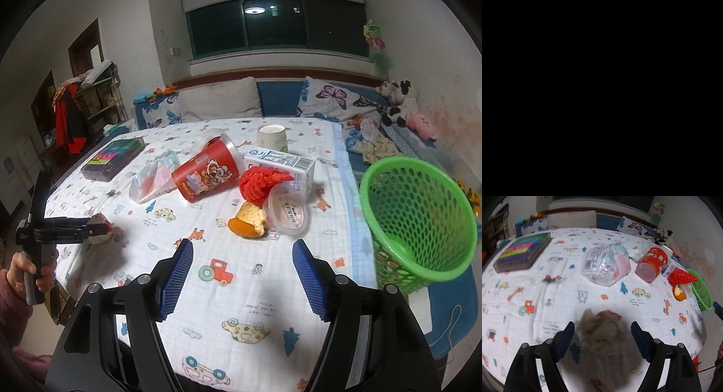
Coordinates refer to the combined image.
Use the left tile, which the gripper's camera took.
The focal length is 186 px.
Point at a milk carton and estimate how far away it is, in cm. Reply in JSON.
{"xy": [280, 164], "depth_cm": 26.2}
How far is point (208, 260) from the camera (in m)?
0.230
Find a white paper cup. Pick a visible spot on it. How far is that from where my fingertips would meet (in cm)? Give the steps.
Where the fingertips would meet: pixel (244, 245), depth ≈ 12.9 cm
White paper cup: pixel (271, 137), depth ≈ 31.2 cm
Ahead = object depth − fingertip depth = 31.2 − 12.9 = 18.3 cm
Right of the fingertips ≈ 4.9 cm
Down from the fingertips ≈ -13.6 cm
Total distance = √(ahead² + right² + down²) = √(18.3² + 4.9² + (-13.6)²) = 23.3 cm
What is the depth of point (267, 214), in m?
0.252
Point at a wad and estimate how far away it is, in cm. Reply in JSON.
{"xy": [97, 219], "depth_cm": 24.1}
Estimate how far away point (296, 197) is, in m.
0.258
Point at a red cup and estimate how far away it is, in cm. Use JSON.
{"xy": [208, 173], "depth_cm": 29.7}
